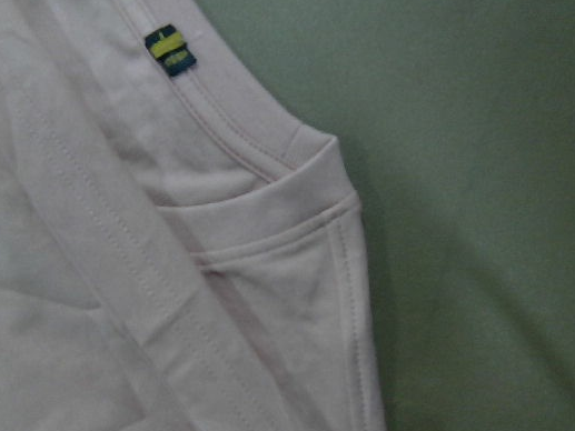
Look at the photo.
Q: Give me the range from the camera to the spot at (x=180, y=298). Use cm.
A: ~16.8 centimeters
Q: How far does the spot at (x=288, y=420) lie from the point of view of this shot? Use cm.
A: ~16.7 centimeters
Q: Depth to the spot at (x=81, y=98), please. Use cm.
A: ~17.6 centimeters
Q: Report the depth value at the spot at (x=0, y=297). Use cm.
A: ~17.1 centimeters
Q: how far is it the spot at (x=87, y=403) to the spot at (x=0, y=297)
Use cm.
A: ~4.7 centimeters
Q: At what distance from the camera does the spot at (x=301, y=312) appear? Use cm.
A: ~17.0 centimeters
